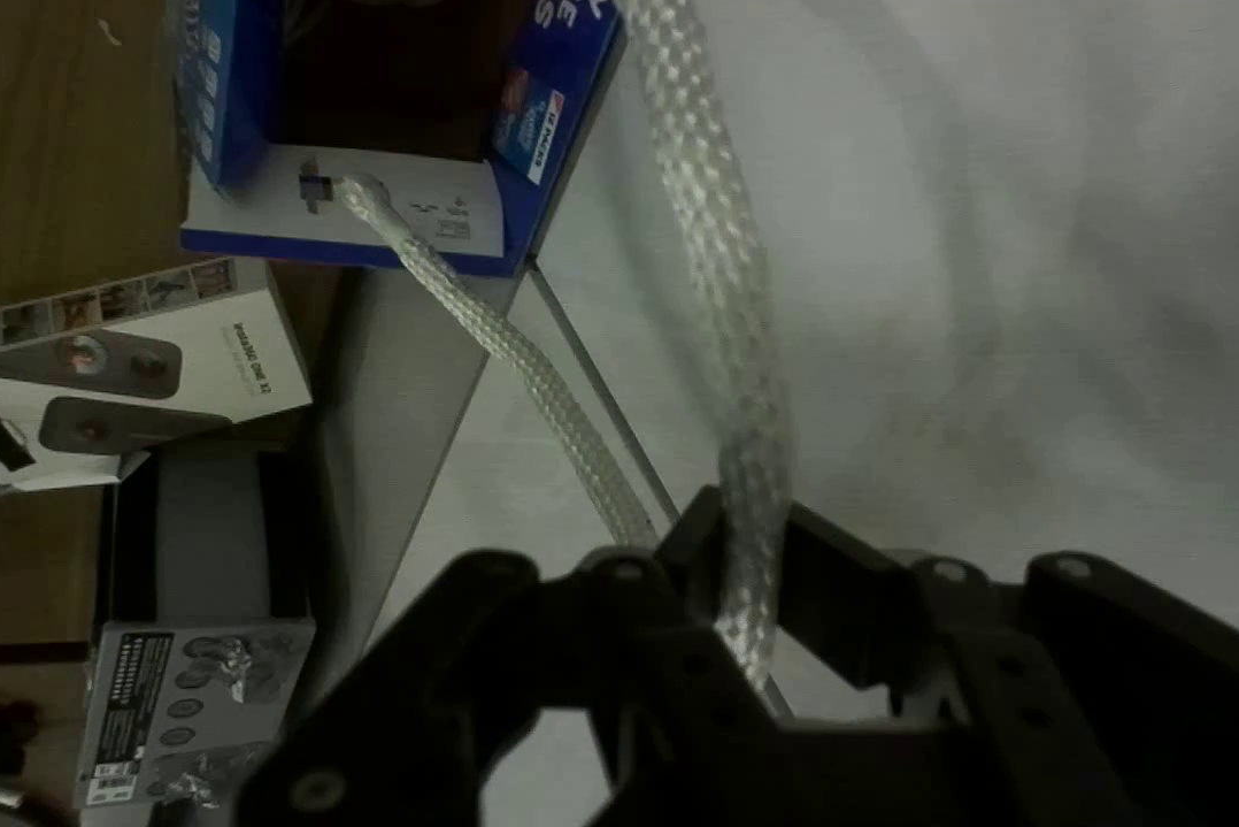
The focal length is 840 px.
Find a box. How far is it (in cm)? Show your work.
Pixel: (72, 376)
Edges: (89, 288), (129, 470)
Size in pixels = √((129 − 89)² + (470 − 288)²) = 186 px
Actual size ≈ 13.9 cm
Distance = focal length × actual size ÷ size in pixels = 840 × 13.9 ÷ 186 = 62.8 cm
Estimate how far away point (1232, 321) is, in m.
0.17
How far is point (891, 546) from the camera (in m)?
0.23
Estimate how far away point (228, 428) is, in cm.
72.6
